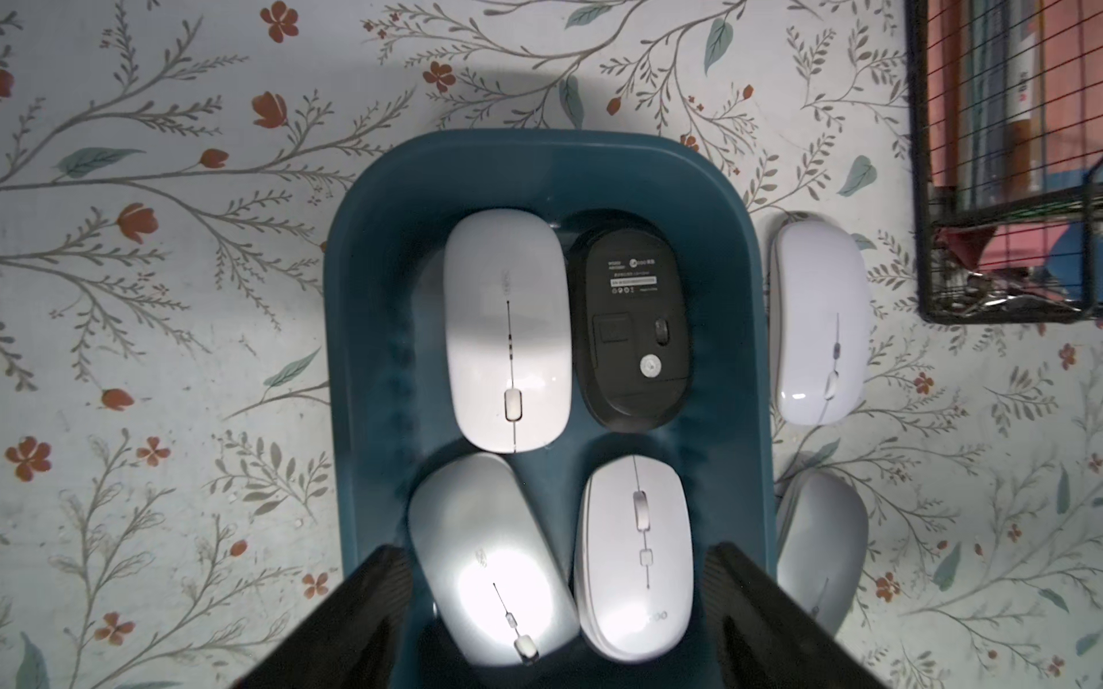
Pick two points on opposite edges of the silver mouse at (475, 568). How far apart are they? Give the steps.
True span ≈ 5.4 cm
Endpoints: (431, 589), (544, 537)
Apparent span = √((544 - 431)² + (589 - 537)²) = 124 px
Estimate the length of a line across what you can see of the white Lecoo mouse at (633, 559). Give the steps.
True span ≈ 5.9 cm
Endpoints: (575, 559), (692, 559)
Apparent span = 692 - 575 = 117 px
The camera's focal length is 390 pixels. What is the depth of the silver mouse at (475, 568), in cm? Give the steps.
Distance from the camera = focal length · true span / apparent span = 390 · 5.4 / 124 = 17.0 cm
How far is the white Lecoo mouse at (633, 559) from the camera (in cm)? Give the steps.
Distance from the camera = focal length · true span / apparent span = 390 · 5.9 / 117 = 19.7 cm
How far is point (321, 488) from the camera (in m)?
0.19
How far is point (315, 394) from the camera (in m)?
0.19
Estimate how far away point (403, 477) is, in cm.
17.9
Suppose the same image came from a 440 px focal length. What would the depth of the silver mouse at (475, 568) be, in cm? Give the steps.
Distance from the camera = focal length · true span / apparent span = 440 · 5.4 / 124 = 19.2 cm
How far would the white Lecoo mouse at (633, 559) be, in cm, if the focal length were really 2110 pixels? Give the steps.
Distance from the camera = focal length · true span / apparent span = 2110 · 5.9 / 117 = 106.4 cm
